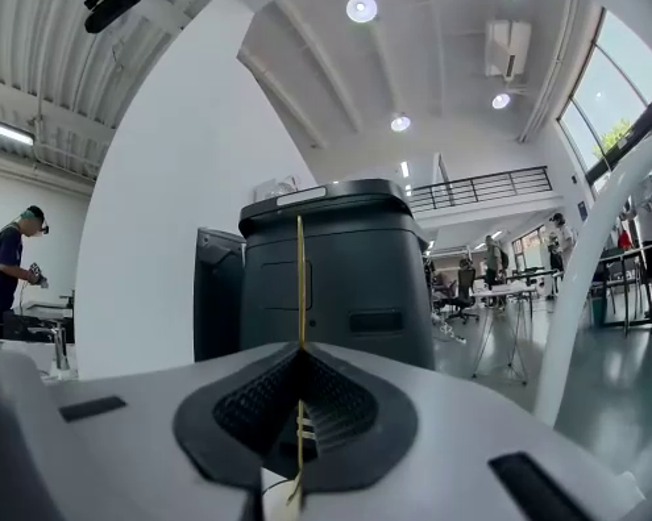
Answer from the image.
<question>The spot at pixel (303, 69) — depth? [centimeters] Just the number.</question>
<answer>331.9</answer>
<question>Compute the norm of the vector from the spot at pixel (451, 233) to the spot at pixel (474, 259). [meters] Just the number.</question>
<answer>0.918</answer>
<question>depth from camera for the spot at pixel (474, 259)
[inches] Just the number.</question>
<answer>181.7</answer>
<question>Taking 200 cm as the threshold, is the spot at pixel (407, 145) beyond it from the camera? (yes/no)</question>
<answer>yes</answer>
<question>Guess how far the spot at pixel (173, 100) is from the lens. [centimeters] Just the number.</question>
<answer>32.9</answer>
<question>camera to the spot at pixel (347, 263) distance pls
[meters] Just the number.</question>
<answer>0.474</answer>
